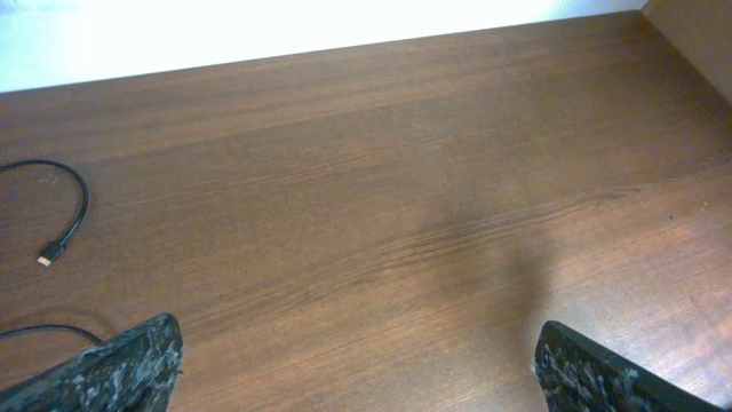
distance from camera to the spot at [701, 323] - 21.1 inches
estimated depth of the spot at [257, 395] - 16.0 inches
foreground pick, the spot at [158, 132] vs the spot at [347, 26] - the spot at [158, 132]
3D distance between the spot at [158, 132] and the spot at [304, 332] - 14.0 inches
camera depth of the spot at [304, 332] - 17.5 inches
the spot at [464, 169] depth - 23.3 inches
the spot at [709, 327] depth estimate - 21.1 inches
